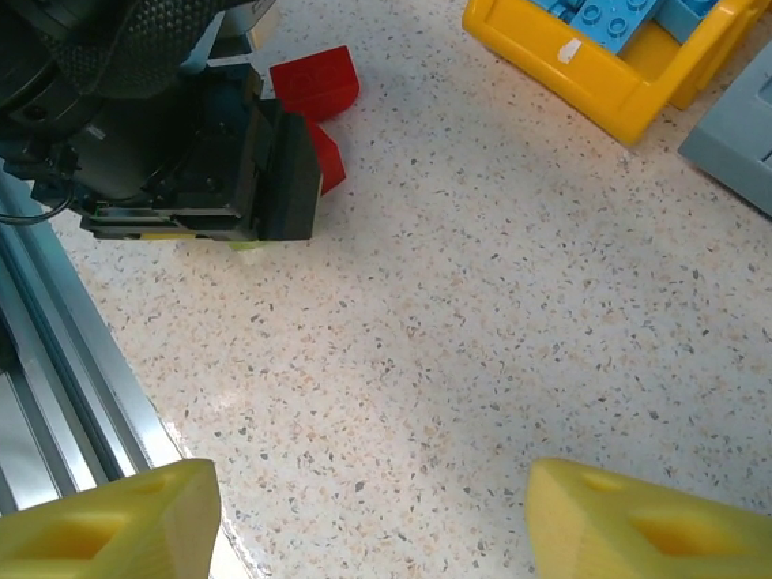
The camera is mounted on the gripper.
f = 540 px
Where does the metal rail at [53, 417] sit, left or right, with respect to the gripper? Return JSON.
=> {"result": "left"}
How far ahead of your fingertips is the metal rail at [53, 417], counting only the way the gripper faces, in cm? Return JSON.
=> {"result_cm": 14.8}
